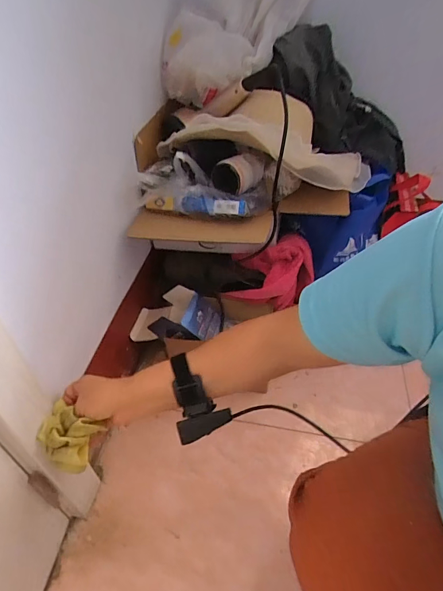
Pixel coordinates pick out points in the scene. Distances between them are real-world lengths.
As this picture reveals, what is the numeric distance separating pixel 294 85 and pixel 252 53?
3.76 inches

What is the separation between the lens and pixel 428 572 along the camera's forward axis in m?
0.333

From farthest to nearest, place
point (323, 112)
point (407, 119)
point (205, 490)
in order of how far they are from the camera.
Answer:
point (407, 119)
point (323, 112)
point (205, 490)

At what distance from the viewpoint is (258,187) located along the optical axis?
72.8cm

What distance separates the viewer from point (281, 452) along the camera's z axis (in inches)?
28.14

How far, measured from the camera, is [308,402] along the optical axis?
79.0cm

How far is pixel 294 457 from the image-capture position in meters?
0.708

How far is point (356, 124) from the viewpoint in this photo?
792 millimetres

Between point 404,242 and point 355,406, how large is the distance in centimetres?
60.6

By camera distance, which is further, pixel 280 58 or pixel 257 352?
pixel 280 58

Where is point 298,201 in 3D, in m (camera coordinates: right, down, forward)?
(0.143, -0.176, 0.694)

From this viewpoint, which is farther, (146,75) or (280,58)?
(146,75)

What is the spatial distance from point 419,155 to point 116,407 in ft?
2.799

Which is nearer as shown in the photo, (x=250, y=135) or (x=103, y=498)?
(x=250, y=135)

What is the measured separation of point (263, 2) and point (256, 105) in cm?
18.1

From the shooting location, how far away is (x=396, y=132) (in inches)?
32.56

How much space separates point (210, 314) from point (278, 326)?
362 mm

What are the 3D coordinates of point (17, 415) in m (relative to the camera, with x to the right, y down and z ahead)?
(-0.237, 0.140, 0.434)

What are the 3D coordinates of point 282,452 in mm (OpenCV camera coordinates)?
(116, 301, 715)

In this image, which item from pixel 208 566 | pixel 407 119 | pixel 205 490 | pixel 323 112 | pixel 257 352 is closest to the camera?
pixel 257 352

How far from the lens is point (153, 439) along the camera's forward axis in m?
0.714

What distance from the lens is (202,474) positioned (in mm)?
680

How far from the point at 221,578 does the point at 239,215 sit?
22.97 inches
